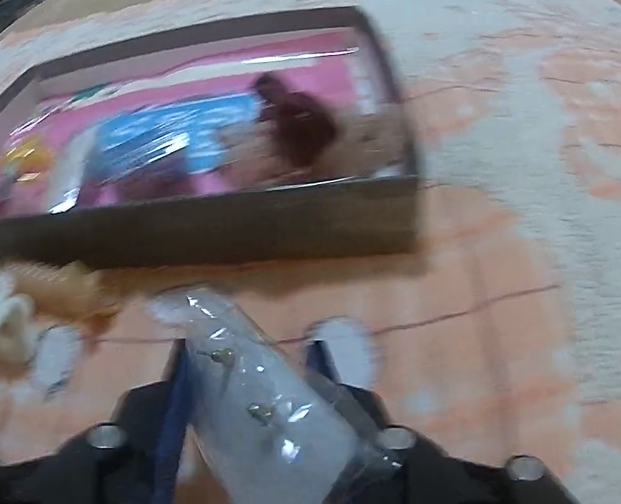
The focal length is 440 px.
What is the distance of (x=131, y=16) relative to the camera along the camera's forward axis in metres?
0.514

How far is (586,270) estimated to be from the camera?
0.156 meters

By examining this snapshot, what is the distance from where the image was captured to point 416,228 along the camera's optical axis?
17.4 centimetres

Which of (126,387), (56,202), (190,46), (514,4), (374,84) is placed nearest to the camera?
(126,387)

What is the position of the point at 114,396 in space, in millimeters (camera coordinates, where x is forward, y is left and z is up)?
(140, 69, -53)

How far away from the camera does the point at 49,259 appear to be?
7.24 inches

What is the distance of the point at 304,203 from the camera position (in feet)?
0.529

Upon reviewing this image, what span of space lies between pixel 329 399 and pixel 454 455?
56 mm

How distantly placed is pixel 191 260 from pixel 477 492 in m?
0.149

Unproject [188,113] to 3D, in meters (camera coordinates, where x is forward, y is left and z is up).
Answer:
(0.274, 0.080, 0.093)

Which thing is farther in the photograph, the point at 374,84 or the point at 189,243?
the point at 374,84

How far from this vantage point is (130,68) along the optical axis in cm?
33.5

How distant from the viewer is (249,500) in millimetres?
87

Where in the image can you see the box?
(184,241)

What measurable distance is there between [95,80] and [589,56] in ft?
1.462

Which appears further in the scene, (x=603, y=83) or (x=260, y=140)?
(x=603, y=83)

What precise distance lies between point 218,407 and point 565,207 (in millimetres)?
175

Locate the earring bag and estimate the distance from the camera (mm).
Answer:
[269,420], 88 mm

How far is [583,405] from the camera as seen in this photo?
119 mm
